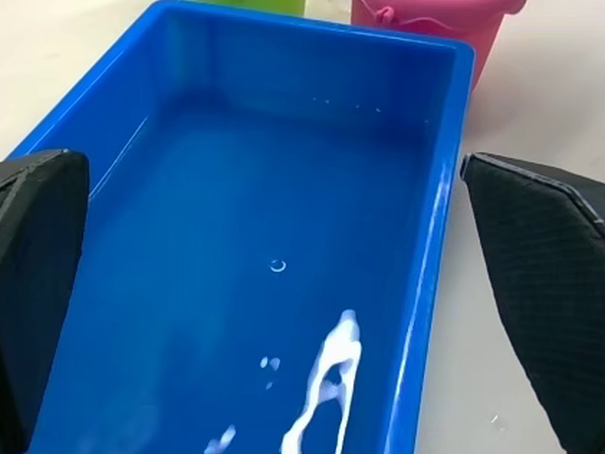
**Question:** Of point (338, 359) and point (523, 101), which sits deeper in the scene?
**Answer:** Point (523, 101)

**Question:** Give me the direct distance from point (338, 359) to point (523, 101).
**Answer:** Approximately 24.6 cm

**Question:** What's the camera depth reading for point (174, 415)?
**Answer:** Approximately 23.0 cm

